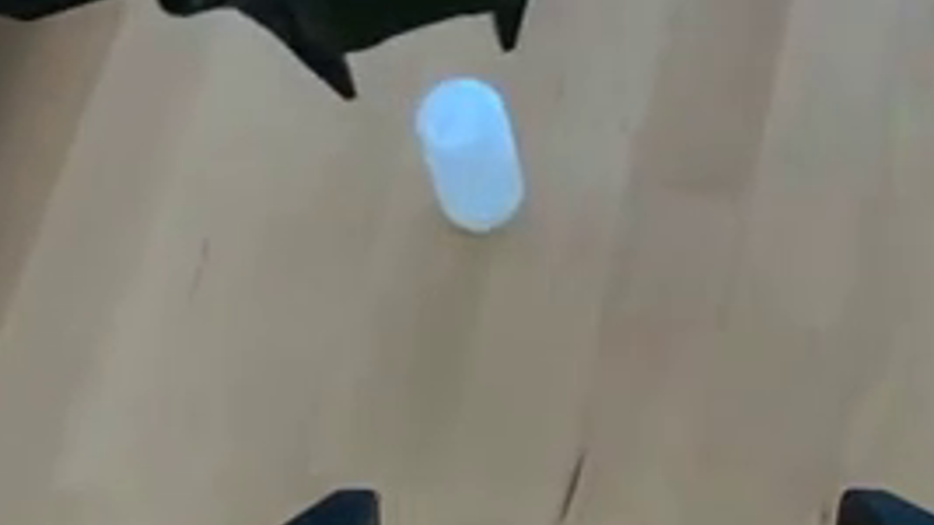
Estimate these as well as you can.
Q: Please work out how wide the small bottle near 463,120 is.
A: Around 0.03 m
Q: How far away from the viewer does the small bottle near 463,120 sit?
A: Around 0.39 m
